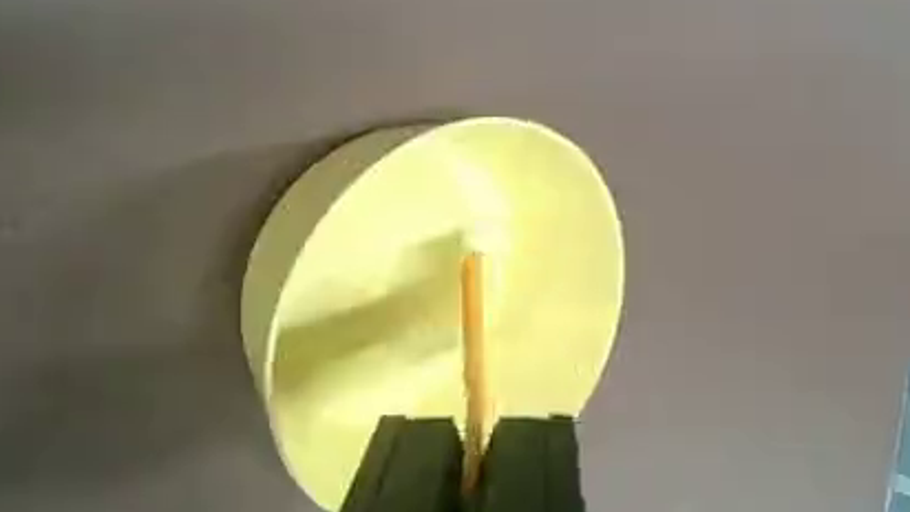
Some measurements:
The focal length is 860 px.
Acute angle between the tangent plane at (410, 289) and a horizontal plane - 2 deg
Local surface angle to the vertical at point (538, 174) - 17 deg
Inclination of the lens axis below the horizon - 50 deg
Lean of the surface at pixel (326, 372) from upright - 69 deg
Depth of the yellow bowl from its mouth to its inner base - 44 millimetres
